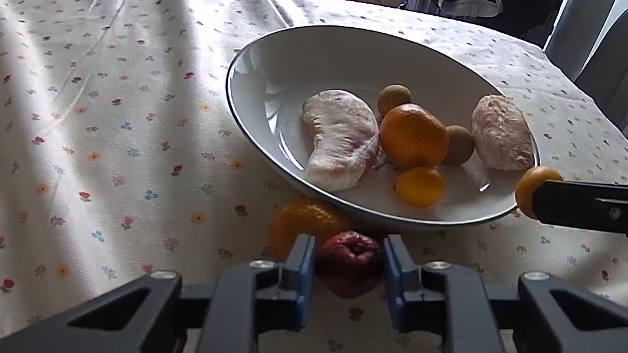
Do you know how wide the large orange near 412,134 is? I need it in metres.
0.041 m.

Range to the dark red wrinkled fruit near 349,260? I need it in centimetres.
13.6 cm.

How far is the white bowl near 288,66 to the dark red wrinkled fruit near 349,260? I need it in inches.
8.2 in.

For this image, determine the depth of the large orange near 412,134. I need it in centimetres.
26.8 cm.

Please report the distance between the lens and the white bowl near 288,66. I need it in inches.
12.5 in.

